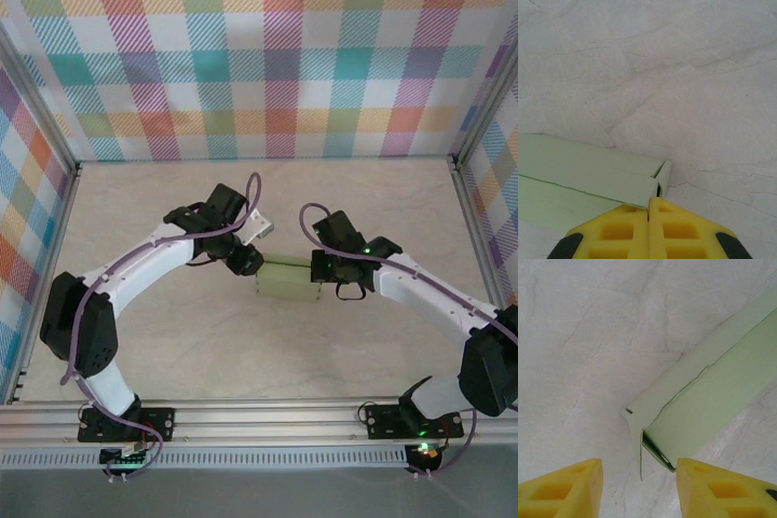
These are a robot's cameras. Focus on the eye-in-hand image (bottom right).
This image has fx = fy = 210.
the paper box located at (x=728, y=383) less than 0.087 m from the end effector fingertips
No.
